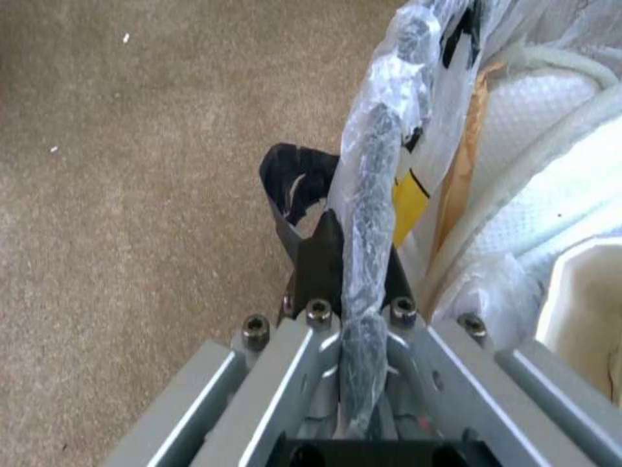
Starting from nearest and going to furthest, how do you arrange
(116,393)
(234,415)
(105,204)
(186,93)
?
(234,415) < (116,393) < (105,204) < (186,93)

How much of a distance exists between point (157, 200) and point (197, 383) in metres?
0.38

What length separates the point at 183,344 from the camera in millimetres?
368

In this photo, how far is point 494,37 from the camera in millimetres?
141

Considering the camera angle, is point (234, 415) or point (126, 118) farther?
point (126, 118)

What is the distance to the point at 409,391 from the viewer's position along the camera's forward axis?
3.75 inches

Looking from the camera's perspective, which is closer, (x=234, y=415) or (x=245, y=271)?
(x=234, y=415)

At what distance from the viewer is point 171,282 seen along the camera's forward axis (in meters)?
0.38

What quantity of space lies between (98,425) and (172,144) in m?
0.26

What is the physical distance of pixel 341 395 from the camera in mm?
98

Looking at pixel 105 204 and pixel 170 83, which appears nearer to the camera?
pixel 105 204

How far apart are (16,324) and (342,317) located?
16.57 inches

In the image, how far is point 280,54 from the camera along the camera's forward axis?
0.49m

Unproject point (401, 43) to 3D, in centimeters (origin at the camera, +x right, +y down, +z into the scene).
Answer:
(3.4, -5.3, 11.6)

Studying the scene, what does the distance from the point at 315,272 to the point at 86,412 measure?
358mm

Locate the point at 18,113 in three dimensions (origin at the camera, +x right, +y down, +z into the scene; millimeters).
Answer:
(-379, -119, 408)

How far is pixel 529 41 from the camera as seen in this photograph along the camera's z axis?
14.7cm

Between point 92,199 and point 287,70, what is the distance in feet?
0.98

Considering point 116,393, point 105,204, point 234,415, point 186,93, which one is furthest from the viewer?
point 186,93

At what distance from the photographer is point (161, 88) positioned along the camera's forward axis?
445 mm

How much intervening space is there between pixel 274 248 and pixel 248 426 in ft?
1.15

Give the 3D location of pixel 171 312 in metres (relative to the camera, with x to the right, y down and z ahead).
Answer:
(-0.164, 0.068, 0.374)

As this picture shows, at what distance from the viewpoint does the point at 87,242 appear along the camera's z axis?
1.245ft
